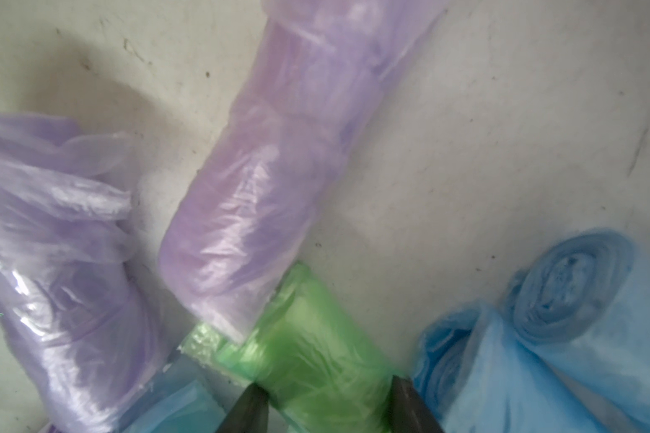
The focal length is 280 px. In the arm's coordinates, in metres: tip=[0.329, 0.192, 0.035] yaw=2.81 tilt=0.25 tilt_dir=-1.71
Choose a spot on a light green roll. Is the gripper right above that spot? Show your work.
Light green roll: at (289, 354)
Spot straight below the gripper: (330, 397)
Gap right in the picture ≈ -0.012 m
Gap up in the picture ≈ 0.020 m
Picture right, in the arm's axes = (cos(yaw), sin(yaw)) = (cos(2.81), sin(2.81)) = (-0.946, 0.326)
Picture up, in the arm's axes = (-sin(yaw), cos(yaw)) = (-0.326, -0.946)
Move = gap right × picture right + gap up × picture up = -0.012 × (-0.946, 0.326) + 0.020 × (-0.326, -0.946) = (0.005, -0.023) m
Goal = tip + move = (0.329, 0.192) + (0.005, -0.023) = (0.334, 0.169) m
Length of the move = √(0.005² + (-0.023)²) = 0.024 m
Lined up (within 0.02 m)? 0.024 ≥ 0.02, so no
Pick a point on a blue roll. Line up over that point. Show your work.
Blue roll: at (607, 317)
Spot straight below the gripper: (330, 397)
Gap right in the picture ≈ 0.071 m
Gap up in the picture ≈ 0.037 m
Picture right, in the arm's axes = (cos(yaw), sin(yaw)) = (cos(2.81), sin(2.81)) = (-0.946, 0.326)
Picture up, in the arm's axes = (-sin(yaw), cos(yaw)) = (-0.326, -0.946)
Move = gap right × picture right + gap up × picture up = 0.071 × (-0.946, 0.326) + 0.037 × (-0.326, -0.946) = (-0.079, -0.012) m
Goal = tip + move = (0.329, 0.192) + (-0.079, -0.012) = (0.250, 0.180) m
Length of the move = √((-0.079)² + (-0.012)²) = 0.080 m
Lined up to begin with (within 0.02 m)? 0.080 ≥ 0.02, so no
